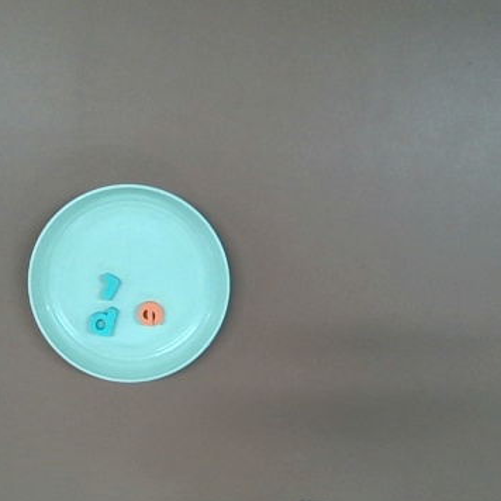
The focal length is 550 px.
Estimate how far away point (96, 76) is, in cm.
51.5
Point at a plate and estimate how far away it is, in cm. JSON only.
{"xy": [127, 265], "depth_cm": 55.2}
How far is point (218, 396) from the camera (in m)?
0.593
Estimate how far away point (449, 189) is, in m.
0.550
